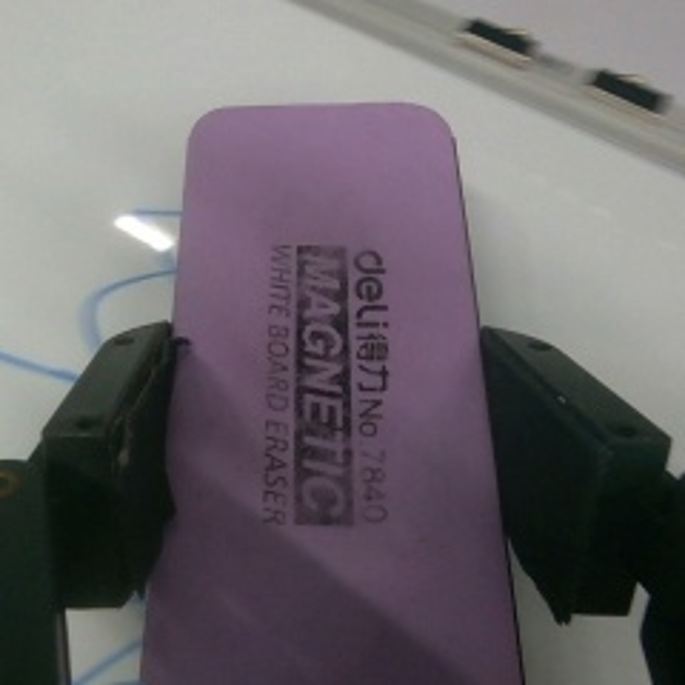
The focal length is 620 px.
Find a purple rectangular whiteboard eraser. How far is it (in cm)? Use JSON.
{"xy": [332, 580], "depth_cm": 7.6}
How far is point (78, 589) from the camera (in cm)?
7.3
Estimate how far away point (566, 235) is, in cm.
13.7
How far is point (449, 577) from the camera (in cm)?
7.6
